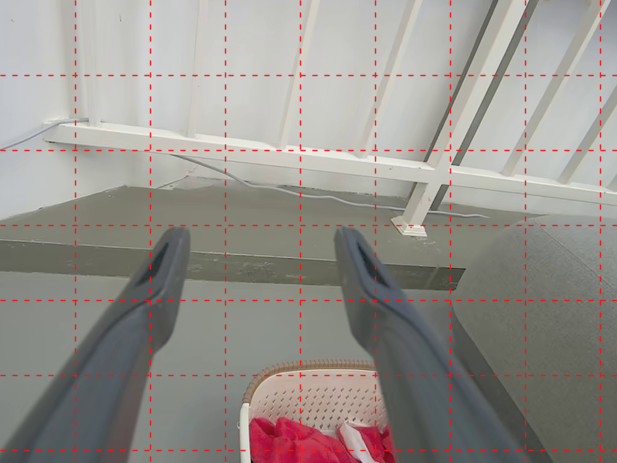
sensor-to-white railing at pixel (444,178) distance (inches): 37
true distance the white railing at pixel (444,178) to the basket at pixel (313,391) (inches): 25
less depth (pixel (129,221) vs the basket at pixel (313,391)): basket at pixel (313,391)
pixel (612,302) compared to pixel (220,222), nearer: pixel (612,302)
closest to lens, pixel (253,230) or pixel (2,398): pixel (2,398)
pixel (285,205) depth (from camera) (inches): 38
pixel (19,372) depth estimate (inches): 20
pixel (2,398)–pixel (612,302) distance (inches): 33
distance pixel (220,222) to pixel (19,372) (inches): 19
